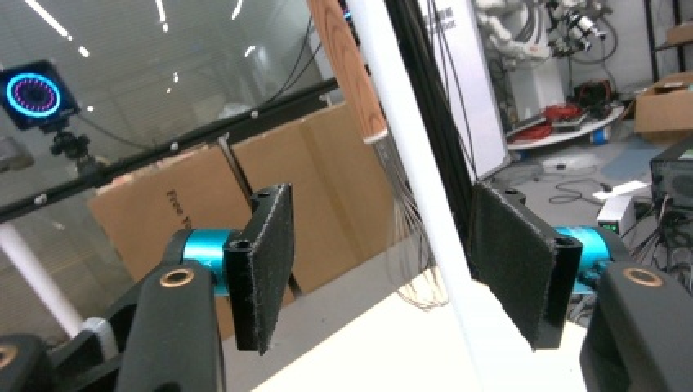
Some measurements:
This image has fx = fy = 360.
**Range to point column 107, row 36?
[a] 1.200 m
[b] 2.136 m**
[b]

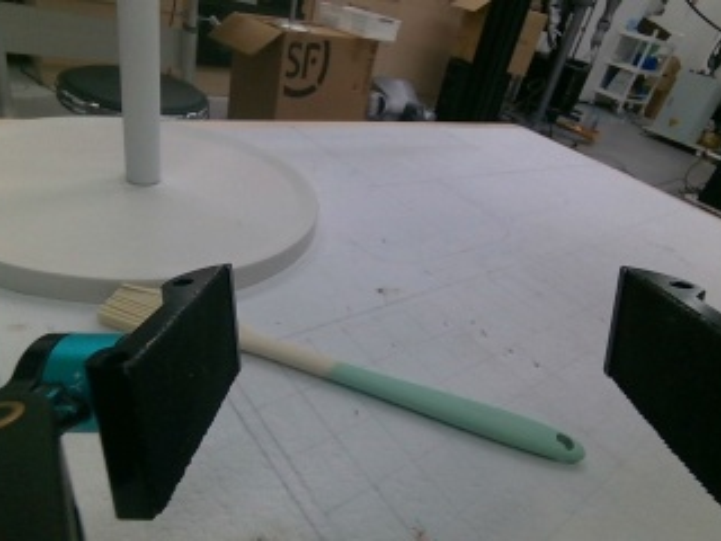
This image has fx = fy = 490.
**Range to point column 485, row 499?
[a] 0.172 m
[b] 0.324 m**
[a]

